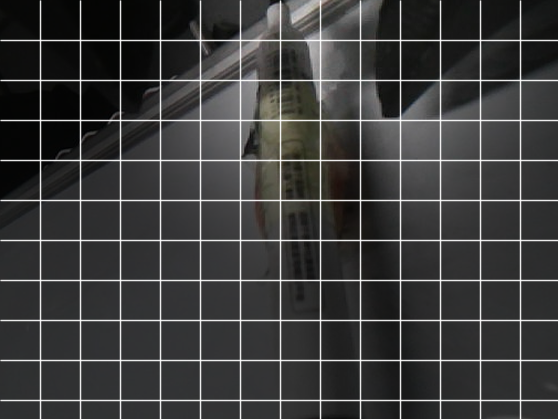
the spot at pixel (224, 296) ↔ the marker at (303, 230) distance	50 millimeters
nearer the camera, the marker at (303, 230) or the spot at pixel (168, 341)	the marker at (303, 230)
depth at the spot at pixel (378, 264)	121 millimeters
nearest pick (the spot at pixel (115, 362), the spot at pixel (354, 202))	the spot at pixel (354, 202)
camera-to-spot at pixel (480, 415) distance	94 millimeters
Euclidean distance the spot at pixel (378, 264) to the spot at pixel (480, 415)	38 millimeters
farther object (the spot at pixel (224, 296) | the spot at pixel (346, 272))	the spot at pixel (224, 296)
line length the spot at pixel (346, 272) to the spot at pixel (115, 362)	86 millimeters
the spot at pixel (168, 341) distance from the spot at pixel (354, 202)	68 millimeters
